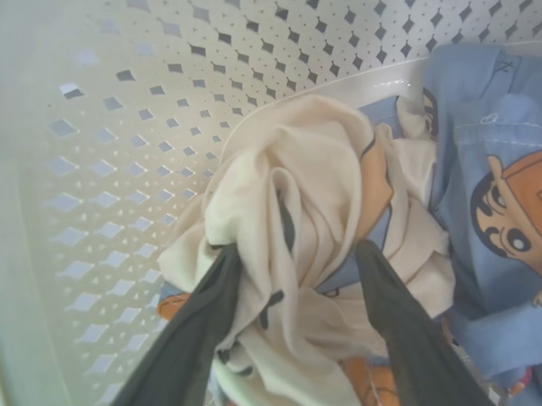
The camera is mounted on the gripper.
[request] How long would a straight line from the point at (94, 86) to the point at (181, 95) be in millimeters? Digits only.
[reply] 34
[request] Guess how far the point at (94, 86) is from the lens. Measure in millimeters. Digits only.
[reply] 104
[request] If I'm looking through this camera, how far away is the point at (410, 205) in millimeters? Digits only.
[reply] 113
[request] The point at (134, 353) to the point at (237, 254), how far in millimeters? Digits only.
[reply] 77
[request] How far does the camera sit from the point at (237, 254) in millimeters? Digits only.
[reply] 91
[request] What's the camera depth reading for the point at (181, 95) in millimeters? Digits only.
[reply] 130
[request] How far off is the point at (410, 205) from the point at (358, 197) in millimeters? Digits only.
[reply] 36
